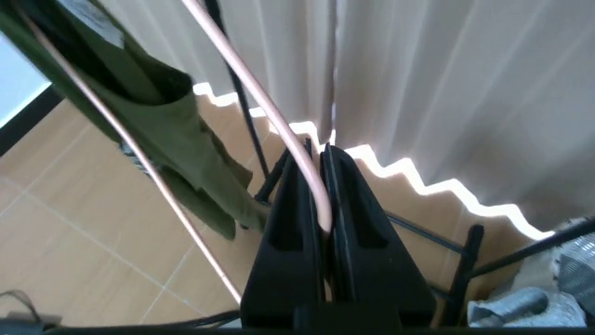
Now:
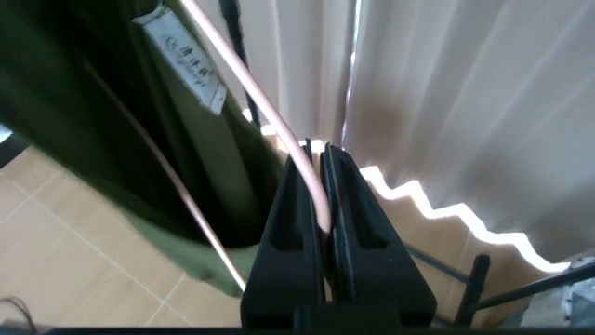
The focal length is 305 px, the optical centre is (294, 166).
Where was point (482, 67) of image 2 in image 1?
[468, 37]
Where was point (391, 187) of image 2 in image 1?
[383, 165]
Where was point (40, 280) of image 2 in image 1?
[40, 272]
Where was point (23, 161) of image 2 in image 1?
[14, 156]
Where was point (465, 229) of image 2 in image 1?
[458, 203]
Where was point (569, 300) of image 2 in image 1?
[558, 261]
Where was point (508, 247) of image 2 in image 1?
[500, 219]
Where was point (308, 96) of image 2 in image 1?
[296, 76]
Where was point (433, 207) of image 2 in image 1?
[425, 184]
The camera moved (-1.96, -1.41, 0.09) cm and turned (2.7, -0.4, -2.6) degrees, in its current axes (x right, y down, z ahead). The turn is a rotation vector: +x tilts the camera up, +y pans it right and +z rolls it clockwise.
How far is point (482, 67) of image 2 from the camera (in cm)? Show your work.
In image 1: (468, 37)
Lens distortion: small
With the camera's turn undone = (468, 37) rotated by (-2.7, 0.4, 2.6) degrees = (473, 61)
Shift in x = 473 - 482 = -9 px, too small to triangulate
Depth ≈ 62.4 cm
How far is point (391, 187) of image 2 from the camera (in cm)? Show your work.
In image 1: (383, 165)
Lens distortion: small
With the camera's turn undone = (383, 165) rotated by (-2.7, 0.4, 2.6) degrees = (385, 183)
Shift in x = 385 - 391 = -6 px, too small to triangulate
Depth ≈ 115.1 cm
